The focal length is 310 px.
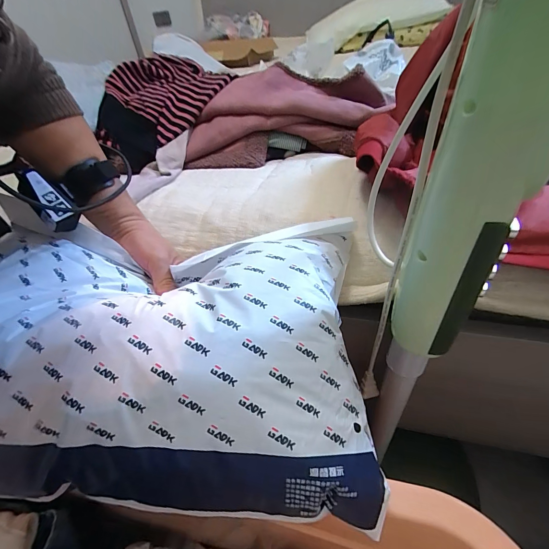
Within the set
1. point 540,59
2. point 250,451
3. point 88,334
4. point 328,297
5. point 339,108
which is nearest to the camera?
point 540,59

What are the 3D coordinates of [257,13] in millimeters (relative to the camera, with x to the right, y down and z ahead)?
(-115, -1806, 2122)

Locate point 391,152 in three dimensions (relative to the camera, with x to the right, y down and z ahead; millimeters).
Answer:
(107, -111, 280)

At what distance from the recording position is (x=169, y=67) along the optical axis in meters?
0.706

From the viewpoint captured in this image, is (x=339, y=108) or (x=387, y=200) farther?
(x=339, y=108)

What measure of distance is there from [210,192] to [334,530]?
476 millimetres

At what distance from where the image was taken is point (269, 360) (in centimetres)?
22.8

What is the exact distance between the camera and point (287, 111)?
59.0 centimetres

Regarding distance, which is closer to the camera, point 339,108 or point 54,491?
point 54,491

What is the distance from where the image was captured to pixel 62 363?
225mm

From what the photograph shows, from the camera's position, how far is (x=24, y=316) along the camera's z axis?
0.256 meters

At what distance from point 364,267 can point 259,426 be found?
0.738 feet

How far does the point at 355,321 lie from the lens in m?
0.408

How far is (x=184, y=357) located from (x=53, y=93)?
0.338m

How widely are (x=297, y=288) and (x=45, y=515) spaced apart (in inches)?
18.70

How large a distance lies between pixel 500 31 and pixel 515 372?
1.330 ft

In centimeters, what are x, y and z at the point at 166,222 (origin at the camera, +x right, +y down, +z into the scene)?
(-16.1, -7.8, 45.7)

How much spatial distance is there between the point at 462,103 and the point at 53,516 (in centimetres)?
62.7

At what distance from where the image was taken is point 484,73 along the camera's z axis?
0.163 metres

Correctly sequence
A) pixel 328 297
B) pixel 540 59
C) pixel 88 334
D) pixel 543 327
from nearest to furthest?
pixel 540 59
pixel 88 334
pixel 328 297
pixel 543 327

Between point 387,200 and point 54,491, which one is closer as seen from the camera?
point 54,491

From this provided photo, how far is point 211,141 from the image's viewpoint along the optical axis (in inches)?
24.03

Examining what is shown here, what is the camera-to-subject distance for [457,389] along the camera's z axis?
0.460 meters
